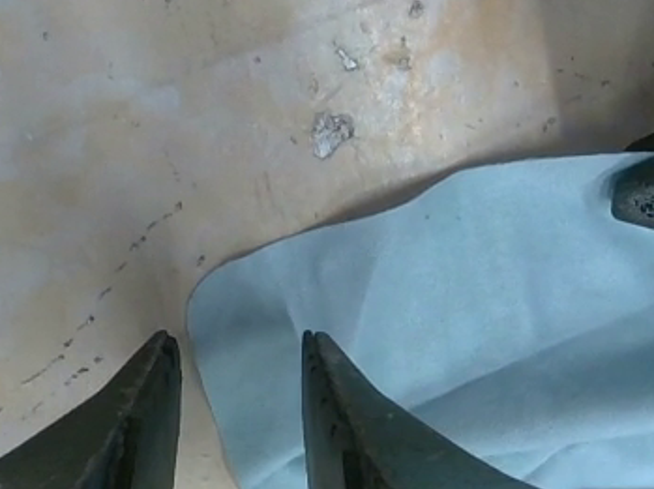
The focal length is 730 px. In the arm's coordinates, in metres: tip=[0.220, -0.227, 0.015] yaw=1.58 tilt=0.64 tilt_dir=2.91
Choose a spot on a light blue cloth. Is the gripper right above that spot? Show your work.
Light blue cloth: at (594, 351)
Spot straight below the gripper: (236, 341)
Offset right in the image ≈ 0.085 m
Offset up in the image ≈ -0.009 m
Image right, in the arm's axes = (cos(yaw), sin(yaw)) = (cos(1.58), sin(1.58)) = (-0.009, 1.000)
Image up, in the arm's axes = (-sin(yaw), cos(yaw)) = (-1.000, -0.009)
Move = offset right × image right + offset up × image up = 0.085 × (-0.009, 1.000) + (-0.009) × (-1.000, -0.009) = (0.008, 0.085) m
Target = tip + move = (0.220, -0.227) + (0.008, 0.085) = (0.228, -0.142) m
Length of the move = √(0.008² + 0.085²) = 0.085 m
Lined up (within 0.02 m)? 0.085 ≥ 0.02, so no
